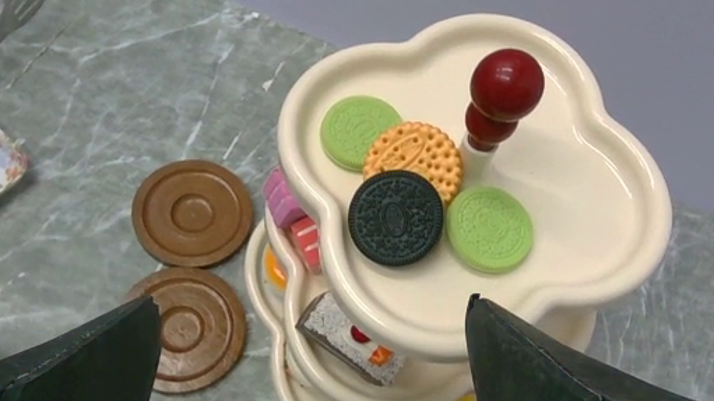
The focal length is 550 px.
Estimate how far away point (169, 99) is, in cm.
56.7
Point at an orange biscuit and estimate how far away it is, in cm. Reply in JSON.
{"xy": [419, 147], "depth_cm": 26.7}
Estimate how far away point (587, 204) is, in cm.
28.1
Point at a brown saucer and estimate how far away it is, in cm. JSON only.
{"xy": [192, 208], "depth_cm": 51.4}
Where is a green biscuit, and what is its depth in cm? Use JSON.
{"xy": [357, 119], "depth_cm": 29.4}
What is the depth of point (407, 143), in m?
0.27
